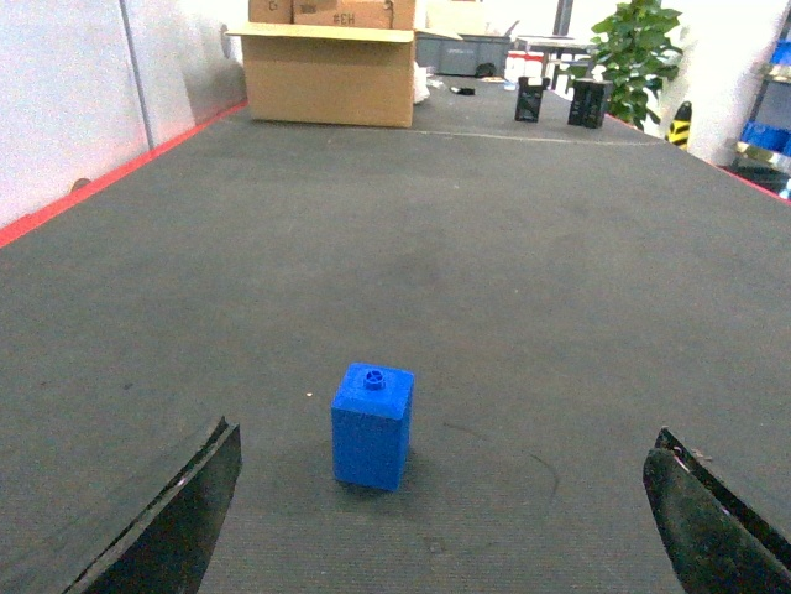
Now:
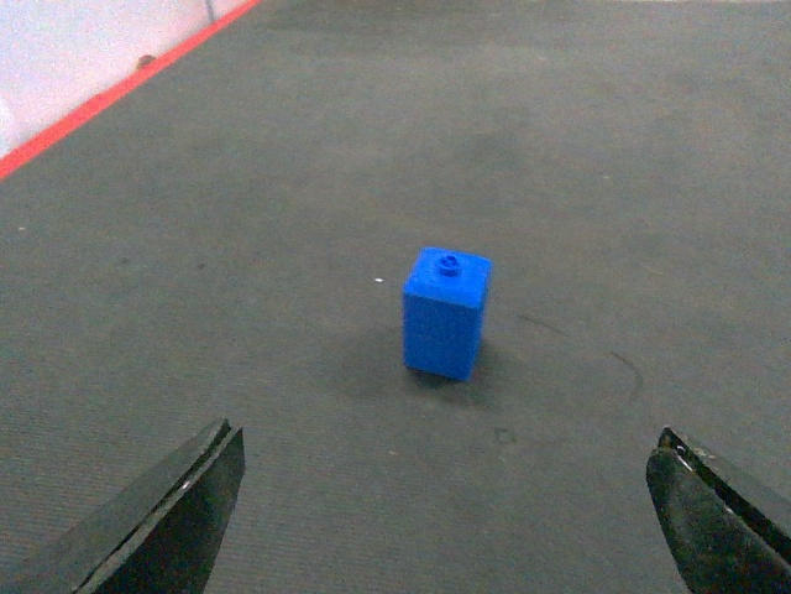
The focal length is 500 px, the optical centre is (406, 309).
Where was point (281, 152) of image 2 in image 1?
[214, 272]
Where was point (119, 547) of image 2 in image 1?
on the gripper
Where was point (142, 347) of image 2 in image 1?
[57, 475]
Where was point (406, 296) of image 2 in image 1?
[334, 411]
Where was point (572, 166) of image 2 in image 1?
[486, 282]
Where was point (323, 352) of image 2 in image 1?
[253, 470]
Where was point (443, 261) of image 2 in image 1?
[368, 376]
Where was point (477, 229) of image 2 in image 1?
[403, 342]
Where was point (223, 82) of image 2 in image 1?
[158, 204]
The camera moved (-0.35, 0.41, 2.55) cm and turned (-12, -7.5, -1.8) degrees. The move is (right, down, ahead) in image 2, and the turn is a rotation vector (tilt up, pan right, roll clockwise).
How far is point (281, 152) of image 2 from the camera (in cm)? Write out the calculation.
Match in image 1: (214, 272)
Lens distortion: small
With the camera's turn undone = (214, 272) rotated by (12, 7.5, 1.8) degrees = (283, 162)
Shift in y = 162 - 152 = 10 px
Pixels from centre = 162 - 309 = -147 px
Depth = (focal length * move down - pixels from centre * move ahead) / shift = (500 * 0.41 - (-147) * 2.55) / 10 = (205 - (-374.85)) / 10 = 579.85 / 10 = 58.0 cm
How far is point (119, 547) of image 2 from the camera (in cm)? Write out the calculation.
Match in image 1: it moves with the camera, so can't triangulate
Estimated depth ~ 6.7 cm
